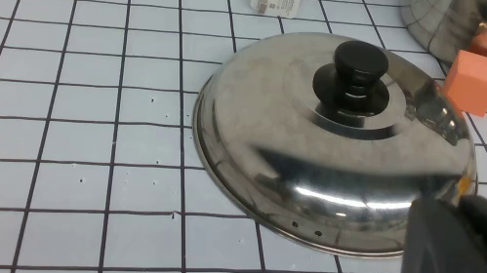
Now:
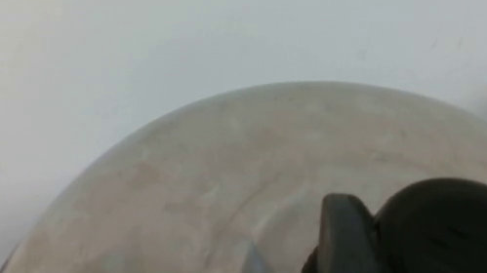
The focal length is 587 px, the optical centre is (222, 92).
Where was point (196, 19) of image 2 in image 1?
out of view
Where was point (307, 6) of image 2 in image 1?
out of view
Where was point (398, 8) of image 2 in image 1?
out of view
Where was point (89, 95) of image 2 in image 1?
out of view
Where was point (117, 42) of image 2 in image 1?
out of view
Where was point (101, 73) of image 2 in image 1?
out of view
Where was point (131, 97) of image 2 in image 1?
out of view
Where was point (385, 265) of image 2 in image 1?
on the gripper
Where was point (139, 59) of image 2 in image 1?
out of view
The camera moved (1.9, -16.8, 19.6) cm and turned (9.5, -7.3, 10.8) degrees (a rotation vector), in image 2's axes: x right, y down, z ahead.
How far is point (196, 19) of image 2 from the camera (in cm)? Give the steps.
Match in image 1: out of view, so can't triangulate
Depth by eye ~ 39.6 cm
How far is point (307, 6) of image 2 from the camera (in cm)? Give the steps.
Match in image 1: out of view, so can't triangulate
Depth by eye ~ 39.6 cm
